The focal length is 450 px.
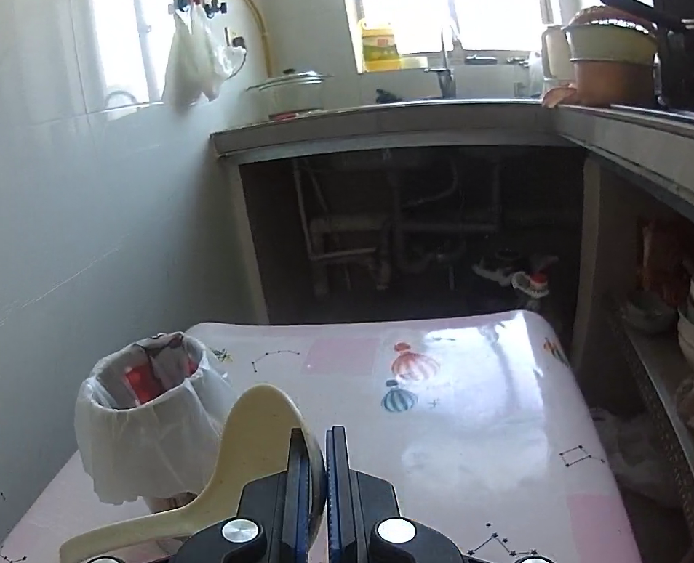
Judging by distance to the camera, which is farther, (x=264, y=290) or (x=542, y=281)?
(x=264, y=290)

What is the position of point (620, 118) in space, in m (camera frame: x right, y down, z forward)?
(0.402, -0.252, 0.540)

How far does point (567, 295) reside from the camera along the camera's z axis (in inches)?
47.20

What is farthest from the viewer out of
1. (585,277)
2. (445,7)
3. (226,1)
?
(445,7)

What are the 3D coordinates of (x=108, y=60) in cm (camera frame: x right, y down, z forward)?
(-50.6, -50.2, 79.4)

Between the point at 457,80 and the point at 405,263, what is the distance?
0.700 metres

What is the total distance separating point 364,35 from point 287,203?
731 millimetres

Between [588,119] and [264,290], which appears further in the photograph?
[264,290]

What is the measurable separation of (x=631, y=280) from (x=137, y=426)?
3.269ft

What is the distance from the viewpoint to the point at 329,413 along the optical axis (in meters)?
0.489

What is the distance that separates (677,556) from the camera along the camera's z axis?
579 millimetres

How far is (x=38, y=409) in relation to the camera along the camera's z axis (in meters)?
0.624

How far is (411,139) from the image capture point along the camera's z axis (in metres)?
1.127

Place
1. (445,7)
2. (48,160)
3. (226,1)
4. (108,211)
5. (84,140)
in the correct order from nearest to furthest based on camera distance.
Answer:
(48,160) < (84,140) < (108,211) < (226,1) < (445,7)

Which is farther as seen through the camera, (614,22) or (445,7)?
(445,7)

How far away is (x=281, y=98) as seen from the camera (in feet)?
4.758

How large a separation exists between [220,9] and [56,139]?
74.2 cm

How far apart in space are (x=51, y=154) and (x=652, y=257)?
1.221 meters

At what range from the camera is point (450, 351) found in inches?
22.74

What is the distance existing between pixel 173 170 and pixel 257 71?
67.7 cm

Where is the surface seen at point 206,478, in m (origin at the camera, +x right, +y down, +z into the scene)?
(-0.097, 0.134, 0.275)

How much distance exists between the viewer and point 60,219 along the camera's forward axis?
2.308 feet

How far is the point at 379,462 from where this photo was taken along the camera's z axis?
0.409 metres
